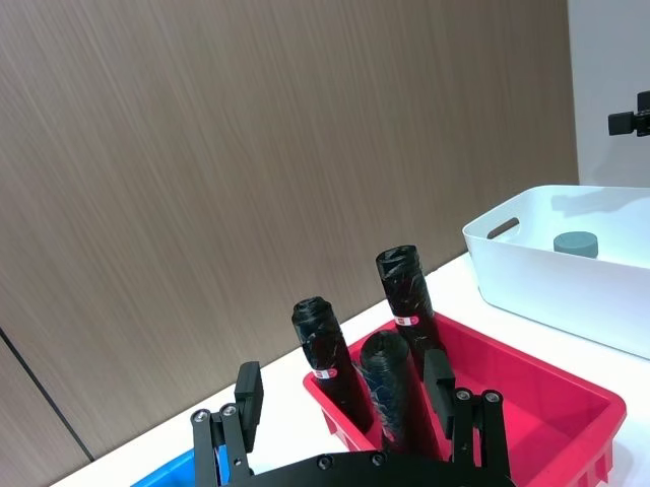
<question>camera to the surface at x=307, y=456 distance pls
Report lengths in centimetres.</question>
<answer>About 43.6 cm.</answer>
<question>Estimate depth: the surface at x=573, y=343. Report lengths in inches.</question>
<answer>The camera is 18.3 in from the surface at x=573, y=343.</answer>
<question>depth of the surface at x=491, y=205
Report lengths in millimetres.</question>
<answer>Somewhere near 752 mm.</answer>
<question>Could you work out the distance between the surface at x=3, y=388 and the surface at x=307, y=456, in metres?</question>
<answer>About 0.361 m.</answer>
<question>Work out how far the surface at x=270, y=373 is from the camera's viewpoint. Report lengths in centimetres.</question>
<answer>The camera is 58.8 cm from the surface at x=270, y=373.</answer>
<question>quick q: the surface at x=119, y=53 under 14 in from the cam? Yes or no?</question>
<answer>no</answer>
